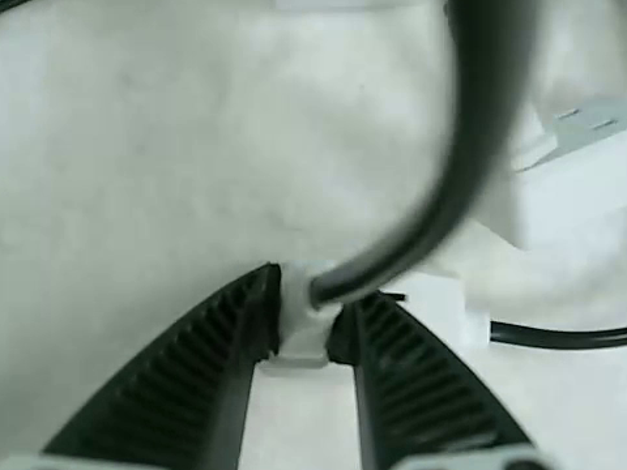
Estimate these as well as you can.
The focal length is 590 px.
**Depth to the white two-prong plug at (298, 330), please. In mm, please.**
130

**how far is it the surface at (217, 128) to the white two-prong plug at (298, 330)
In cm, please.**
6.3

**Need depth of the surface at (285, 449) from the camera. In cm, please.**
14.7

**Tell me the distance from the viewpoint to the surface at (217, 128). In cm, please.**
16.0

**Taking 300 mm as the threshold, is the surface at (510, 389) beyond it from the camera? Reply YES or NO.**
NO.

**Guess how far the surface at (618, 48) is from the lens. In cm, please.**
16.3

